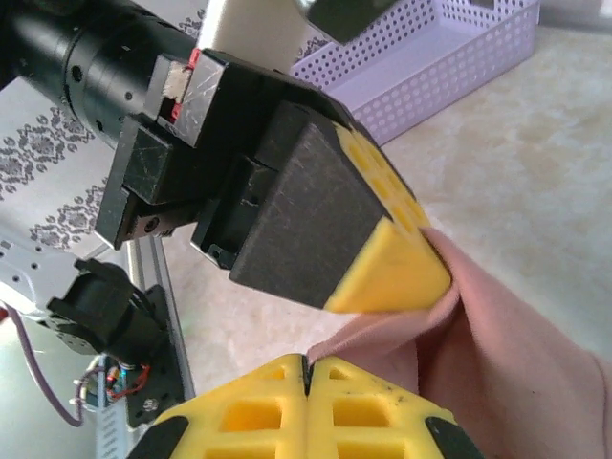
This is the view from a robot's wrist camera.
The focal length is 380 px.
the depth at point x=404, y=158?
The camera sees point x=404, y=158 at a depth of 524 mm.
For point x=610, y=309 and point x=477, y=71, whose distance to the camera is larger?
Of point x=610, y=309 and point x=477, y=71, the more distant from the viewpoint is point x=477, y=71.
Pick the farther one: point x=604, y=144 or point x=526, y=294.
Given point x=604, y=144 and point x=526, y=294, the farther one from the lens is point x=604, y=144.
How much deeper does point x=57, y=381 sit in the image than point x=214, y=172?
The depth offset of point x=57, y=381 relative to point x=214, y=172 is 412 mm.
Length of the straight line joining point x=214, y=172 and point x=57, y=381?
The 3D distance between point x=214, y=172 and point x=57, y=381 comes to 572 mm.
